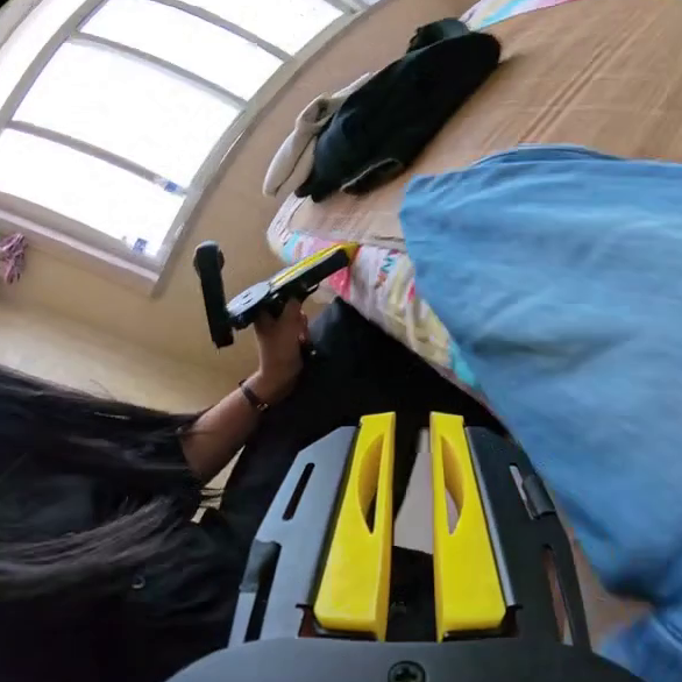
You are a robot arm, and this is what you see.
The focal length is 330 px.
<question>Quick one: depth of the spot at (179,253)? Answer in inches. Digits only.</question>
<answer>63.9</answer>
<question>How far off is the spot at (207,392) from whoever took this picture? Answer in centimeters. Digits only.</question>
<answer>174.9</answer>
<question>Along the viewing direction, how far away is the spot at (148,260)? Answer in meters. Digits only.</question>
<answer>1.658</answer>
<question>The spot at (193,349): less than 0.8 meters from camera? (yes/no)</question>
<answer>No.</answer>
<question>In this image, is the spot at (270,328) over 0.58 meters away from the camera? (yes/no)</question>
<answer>No.</answer>
